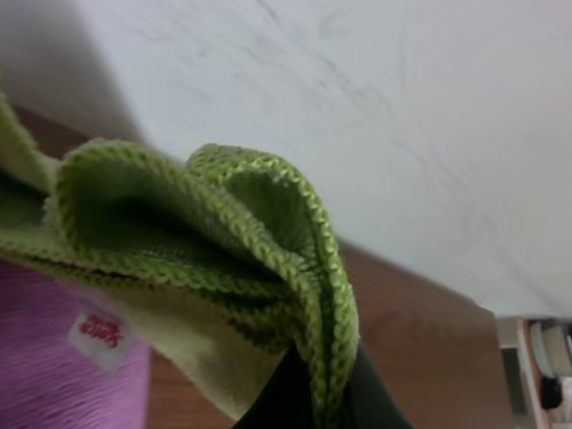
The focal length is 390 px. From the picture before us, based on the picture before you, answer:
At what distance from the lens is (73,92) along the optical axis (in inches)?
11.45

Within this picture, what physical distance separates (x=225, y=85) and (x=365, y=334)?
34.9 cm

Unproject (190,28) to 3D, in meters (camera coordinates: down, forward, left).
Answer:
(-0.116, 0.247, 0.059)

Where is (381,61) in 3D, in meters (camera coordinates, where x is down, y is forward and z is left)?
(-0.108, 0.268, -0.068)

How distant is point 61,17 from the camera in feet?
0.789

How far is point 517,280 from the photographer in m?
0.802

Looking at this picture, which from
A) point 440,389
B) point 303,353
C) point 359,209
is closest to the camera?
point 303,353

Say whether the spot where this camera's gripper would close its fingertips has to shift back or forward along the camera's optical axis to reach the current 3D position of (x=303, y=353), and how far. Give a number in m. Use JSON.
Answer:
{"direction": "back", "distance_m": 0.018}

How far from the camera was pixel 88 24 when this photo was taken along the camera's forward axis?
0.804 ft

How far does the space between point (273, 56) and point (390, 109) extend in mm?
107

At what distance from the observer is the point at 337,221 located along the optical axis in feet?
1.637

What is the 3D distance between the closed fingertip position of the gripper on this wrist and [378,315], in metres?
0.459

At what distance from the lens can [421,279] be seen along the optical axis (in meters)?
0.680

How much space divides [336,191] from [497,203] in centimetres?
21.5

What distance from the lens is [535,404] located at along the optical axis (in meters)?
1.113

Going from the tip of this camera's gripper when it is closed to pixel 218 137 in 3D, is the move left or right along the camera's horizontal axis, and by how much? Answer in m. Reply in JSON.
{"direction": "left", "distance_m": 0.066}

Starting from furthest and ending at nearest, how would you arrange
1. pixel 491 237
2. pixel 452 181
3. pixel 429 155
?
1. pixel 491 237
2. pixel 452 181
3. pixel 429 155

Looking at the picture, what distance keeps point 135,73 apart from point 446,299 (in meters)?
0.687

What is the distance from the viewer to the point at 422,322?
630 mm

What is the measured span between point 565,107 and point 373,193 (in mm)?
201

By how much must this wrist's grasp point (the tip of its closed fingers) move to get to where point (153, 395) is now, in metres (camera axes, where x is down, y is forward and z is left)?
(0.088, 0.174, 0.097)

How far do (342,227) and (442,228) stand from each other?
0.485 feet

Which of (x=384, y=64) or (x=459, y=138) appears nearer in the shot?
(x=384, y=64)

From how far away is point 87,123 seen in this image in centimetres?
30.9

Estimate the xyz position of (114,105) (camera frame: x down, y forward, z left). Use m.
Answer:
(-0.083, 0.306, 0.129)

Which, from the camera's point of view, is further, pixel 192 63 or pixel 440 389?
pixel 440 389

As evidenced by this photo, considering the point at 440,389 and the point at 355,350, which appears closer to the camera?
the point at 355,350
